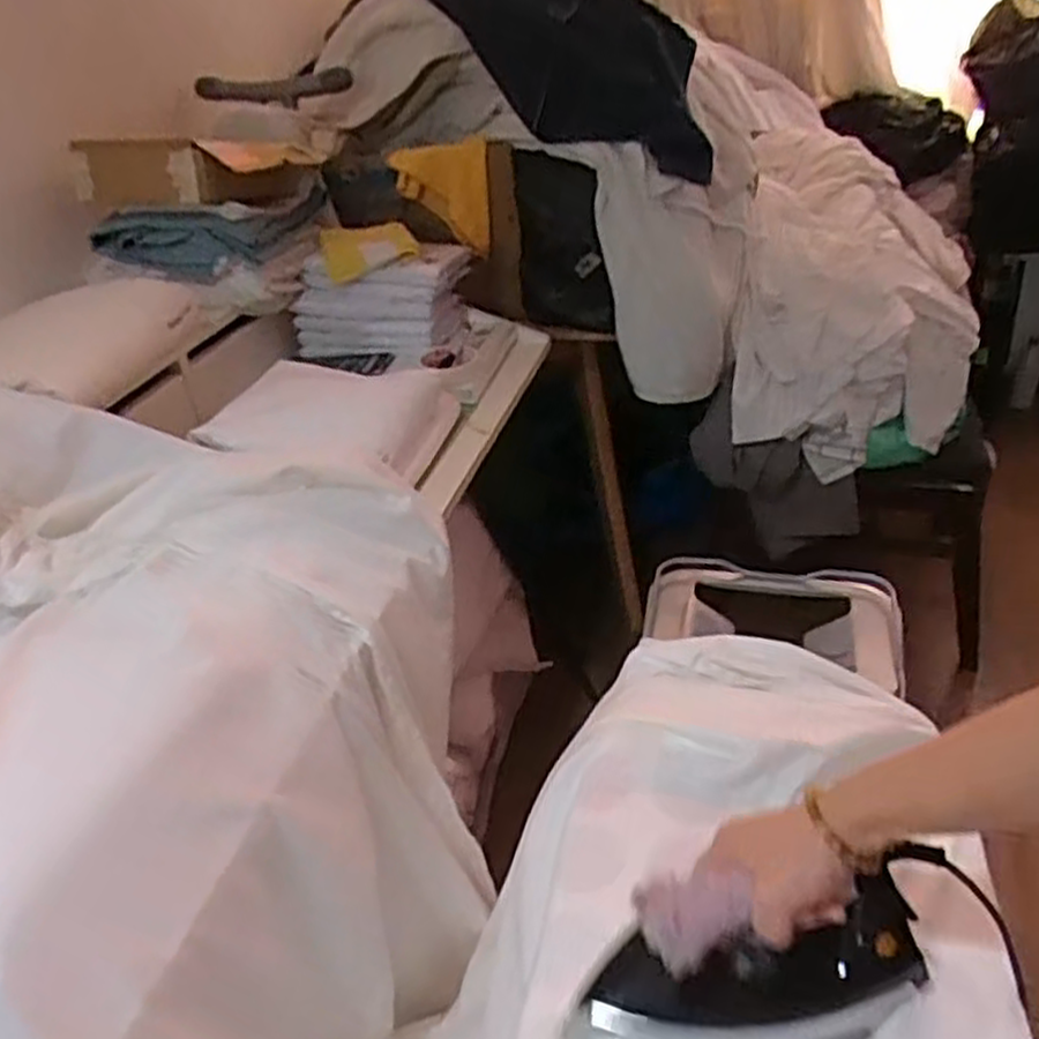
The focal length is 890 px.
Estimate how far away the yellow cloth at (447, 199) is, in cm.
147.3
